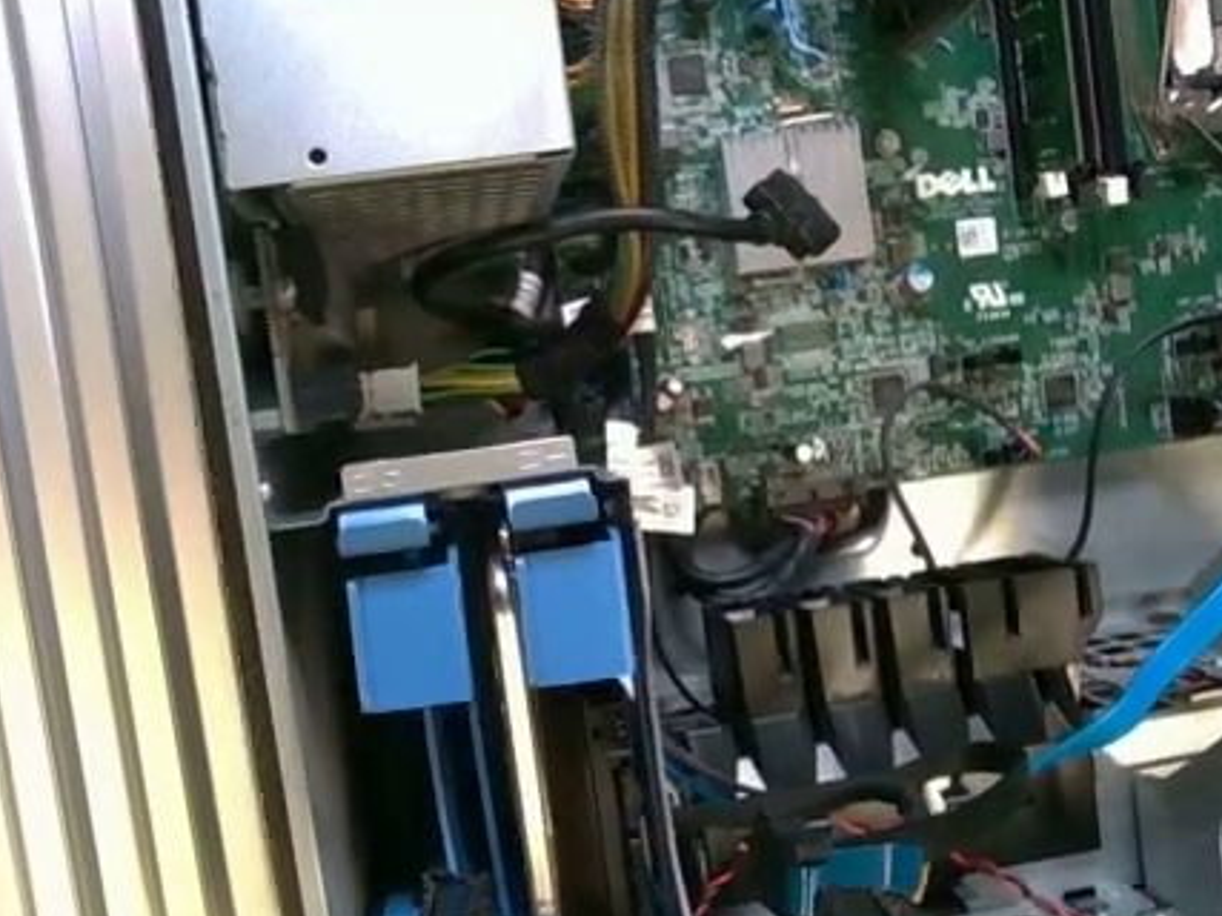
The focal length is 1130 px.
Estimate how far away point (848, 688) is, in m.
0.288
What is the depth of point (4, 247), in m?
0.357
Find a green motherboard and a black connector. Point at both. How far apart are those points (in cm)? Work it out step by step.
Green motherboard: at (1003, 270), depth ~ 36.5 cm
Black connector: at (779, 201), depth ~ 28.3 cm
Offset across the image ~ 8.9 cm
Depth offset = 36.5 - 28.3 = 8.2 cm
Distance = sqrt(offset across the image**2 + depth offset**2) = sqrt(8.9**2 + 8.2**2) = 12.1 cm
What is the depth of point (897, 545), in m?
0.383
